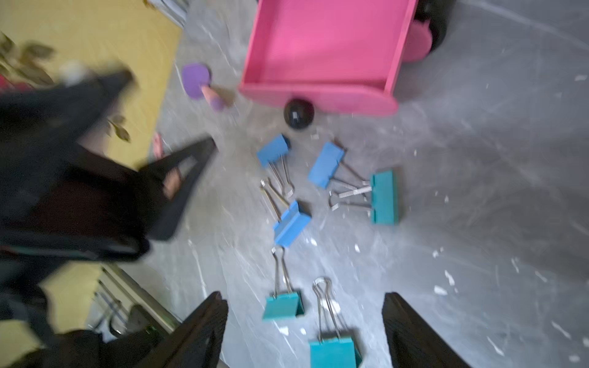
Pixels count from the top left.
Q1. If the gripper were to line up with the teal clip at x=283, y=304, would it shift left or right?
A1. Going by the photo, left.

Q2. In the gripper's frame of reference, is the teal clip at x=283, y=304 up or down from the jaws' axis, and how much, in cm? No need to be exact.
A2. Go 14 cm down.

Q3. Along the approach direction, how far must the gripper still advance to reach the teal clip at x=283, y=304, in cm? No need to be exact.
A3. Estimated 10 cm.

